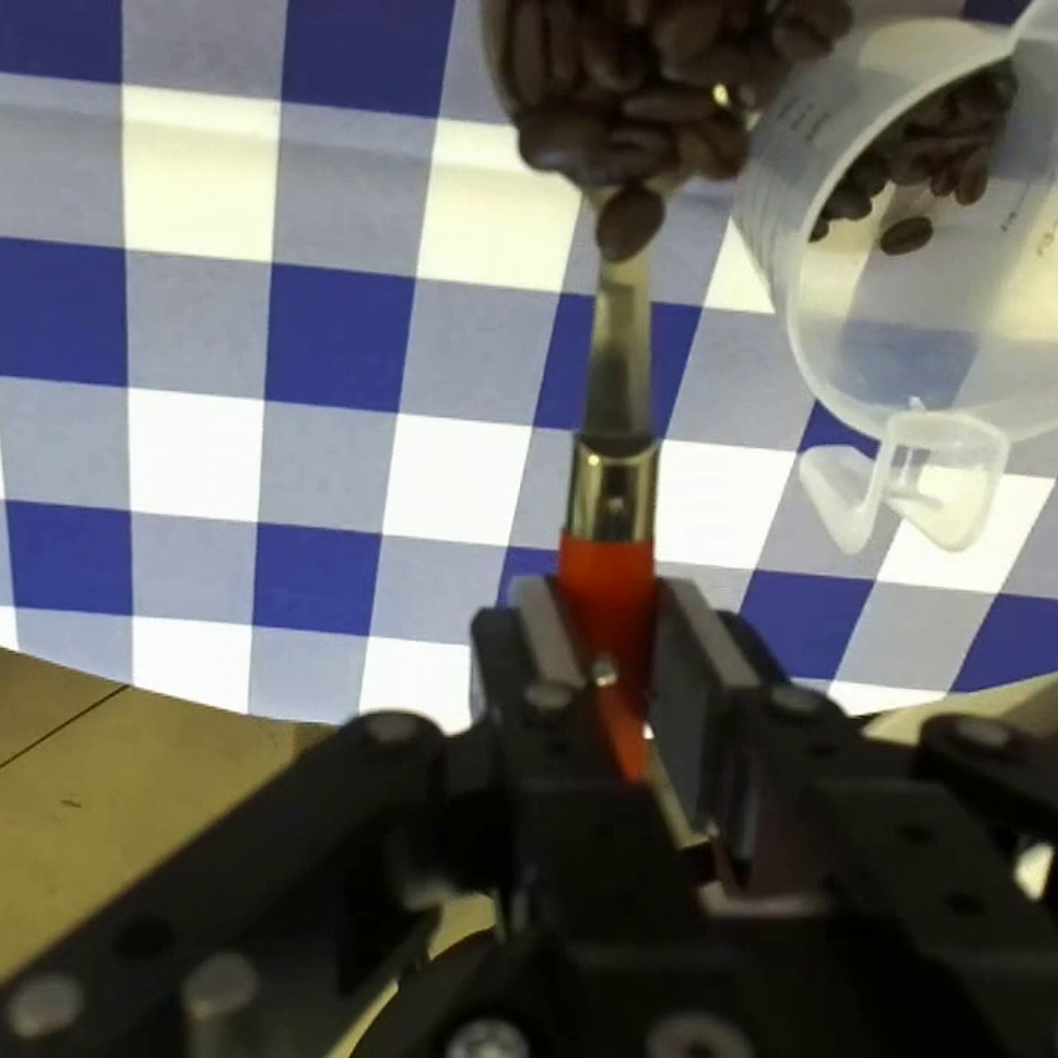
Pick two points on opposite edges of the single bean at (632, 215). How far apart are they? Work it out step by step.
Physical size ≈ 1.1 cm
Edge pixels: (607, 258), (648, 189)
Size in pixels = sqrt((648 - 607)^2 + (258 - 189)^2) = 80 px
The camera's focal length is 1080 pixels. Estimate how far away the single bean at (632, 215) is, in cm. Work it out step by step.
Distance = focal length * physical size / size in pixels = 1080 * 1.1 / 80 = 14.8 cm
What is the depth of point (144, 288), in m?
0.31
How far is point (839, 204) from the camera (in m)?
0.28
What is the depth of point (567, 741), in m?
0.12
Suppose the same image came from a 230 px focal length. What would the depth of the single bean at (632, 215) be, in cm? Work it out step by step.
Distance = focal length * physical size / size in pixels = 230 * 1.1 / 80 = 3.2 cm
